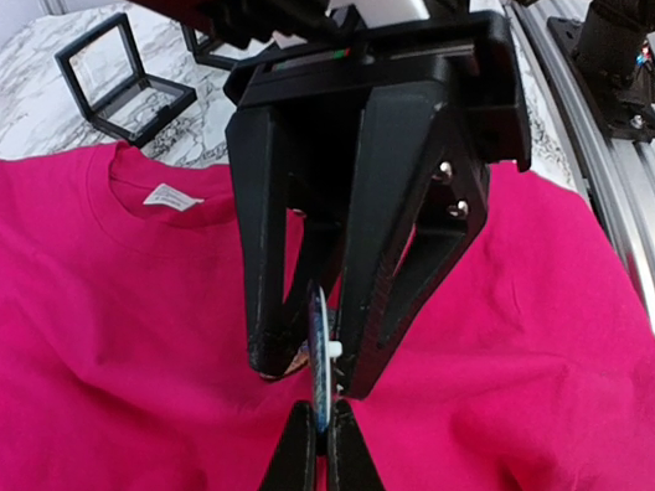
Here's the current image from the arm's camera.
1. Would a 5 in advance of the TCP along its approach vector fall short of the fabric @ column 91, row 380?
no
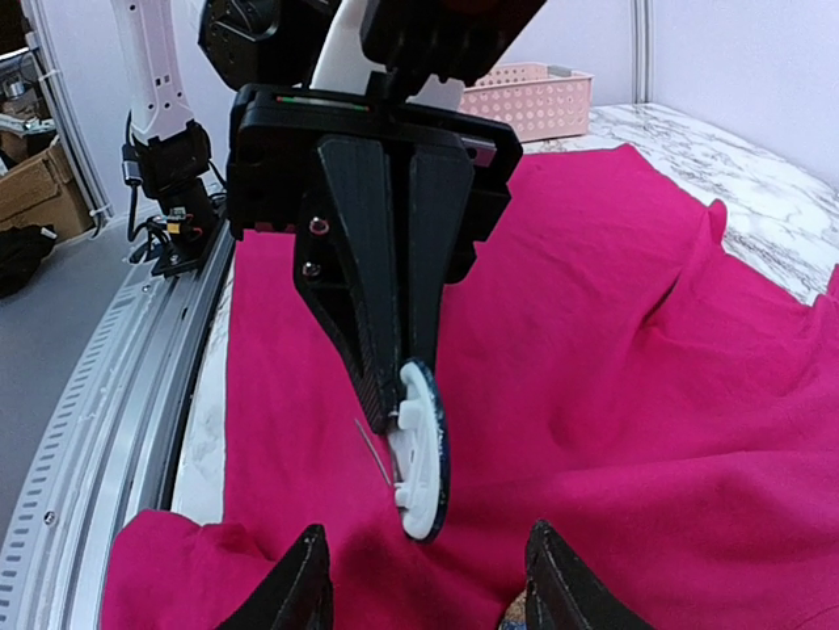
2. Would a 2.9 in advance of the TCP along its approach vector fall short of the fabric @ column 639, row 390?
yes
